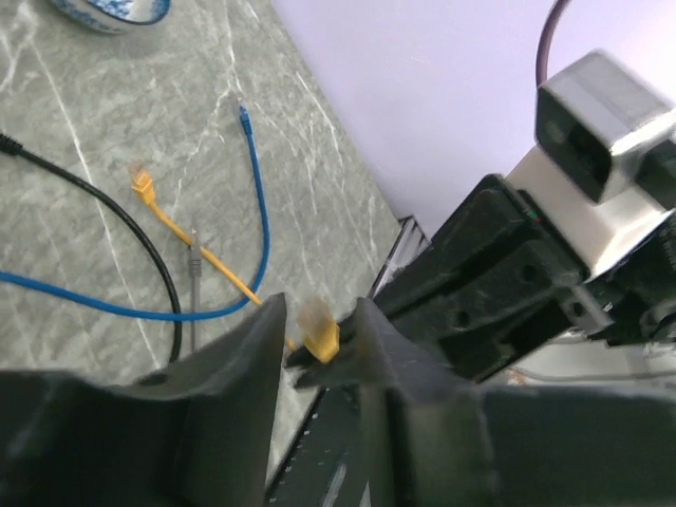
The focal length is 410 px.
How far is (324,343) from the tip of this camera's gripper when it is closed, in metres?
0.028

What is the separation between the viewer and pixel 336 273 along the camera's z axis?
1.799ft

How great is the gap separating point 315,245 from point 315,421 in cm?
21.0

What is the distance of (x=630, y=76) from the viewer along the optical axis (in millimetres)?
132

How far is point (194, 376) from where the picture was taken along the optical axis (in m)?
0.077

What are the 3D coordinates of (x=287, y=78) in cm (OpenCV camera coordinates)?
(-7.0, -25.3, 58.8)

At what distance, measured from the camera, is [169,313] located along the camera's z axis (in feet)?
1.146

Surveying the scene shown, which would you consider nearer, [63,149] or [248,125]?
[63,149]

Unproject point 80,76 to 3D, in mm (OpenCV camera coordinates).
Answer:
(-216, -151, 345)

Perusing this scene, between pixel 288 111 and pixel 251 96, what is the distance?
6.8 centimetres

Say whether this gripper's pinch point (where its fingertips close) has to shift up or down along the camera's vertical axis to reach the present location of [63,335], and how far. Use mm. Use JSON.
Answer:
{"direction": "down", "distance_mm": 37}

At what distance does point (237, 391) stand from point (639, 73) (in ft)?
2.130

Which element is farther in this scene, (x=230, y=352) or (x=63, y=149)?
(x=63, y=149)

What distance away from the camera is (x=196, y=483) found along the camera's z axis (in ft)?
0.226

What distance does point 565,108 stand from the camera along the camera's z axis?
136 mm

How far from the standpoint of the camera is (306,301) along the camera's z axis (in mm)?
487

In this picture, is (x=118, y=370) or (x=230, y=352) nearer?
(x=230, y=352)

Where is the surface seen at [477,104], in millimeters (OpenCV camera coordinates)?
(213, -229, 620)

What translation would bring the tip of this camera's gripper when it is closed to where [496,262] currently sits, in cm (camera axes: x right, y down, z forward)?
(7.4, -1.5, 2.5)

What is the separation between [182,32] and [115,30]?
4.86 inches

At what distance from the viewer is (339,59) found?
661mm

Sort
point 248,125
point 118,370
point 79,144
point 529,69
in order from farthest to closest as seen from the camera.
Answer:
point 529,69, point 248,125, point 79,144, point 118,370

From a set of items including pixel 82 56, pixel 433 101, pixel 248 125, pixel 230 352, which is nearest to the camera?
pixel 230 352

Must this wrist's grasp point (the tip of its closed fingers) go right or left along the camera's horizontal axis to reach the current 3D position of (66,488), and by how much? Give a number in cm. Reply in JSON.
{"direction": "left", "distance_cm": 2.0}

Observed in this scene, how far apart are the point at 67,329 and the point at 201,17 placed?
0.386 m

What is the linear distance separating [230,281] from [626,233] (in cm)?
33.5

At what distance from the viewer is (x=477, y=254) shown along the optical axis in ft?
0.566
